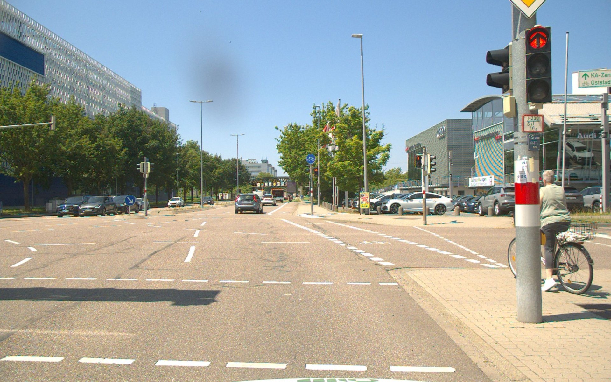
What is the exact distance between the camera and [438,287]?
800cm

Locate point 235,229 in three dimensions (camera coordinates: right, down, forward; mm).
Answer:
(-2898, 1544, 19785)

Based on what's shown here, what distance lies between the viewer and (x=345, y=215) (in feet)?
99.3

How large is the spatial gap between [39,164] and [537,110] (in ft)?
162

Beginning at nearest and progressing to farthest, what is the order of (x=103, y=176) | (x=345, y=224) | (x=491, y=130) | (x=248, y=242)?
(x=248, y=242)
(x=345, y=224)
(x=491, y=130)
(x=103, y=176)

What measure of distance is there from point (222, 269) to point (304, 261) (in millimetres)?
1905

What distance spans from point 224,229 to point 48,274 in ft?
35.2

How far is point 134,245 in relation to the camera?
14.1 meters

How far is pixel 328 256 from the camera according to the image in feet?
38.4

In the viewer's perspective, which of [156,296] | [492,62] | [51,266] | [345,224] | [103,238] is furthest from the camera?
[345,224]

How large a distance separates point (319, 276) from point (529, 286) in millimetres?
3410

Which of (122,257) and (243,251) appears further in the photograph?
(243,251)

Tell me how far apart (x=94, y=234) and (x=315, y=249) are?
9393 mm

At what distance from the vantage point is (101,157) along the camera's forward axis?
215 feet

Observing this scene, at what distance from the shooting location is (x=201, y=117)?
167 feet

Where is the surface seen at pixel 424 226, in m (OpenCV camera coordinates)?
(4.69, 1.52, 21.09)

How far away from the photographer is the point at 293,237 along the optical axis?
636 inches

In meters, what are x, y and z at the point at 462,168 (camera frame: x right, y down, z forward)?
(22.43, -2.67, 75.58)

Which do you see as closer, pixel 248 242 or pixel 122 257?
pixel 122 257

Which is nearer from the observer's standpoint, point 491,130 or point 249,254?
point 249,254

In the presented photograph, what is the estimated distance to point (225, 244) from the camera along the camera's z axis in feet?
46.5

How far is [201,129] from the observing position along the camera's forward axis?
167 ft

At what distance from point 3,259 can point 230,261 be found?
505cm
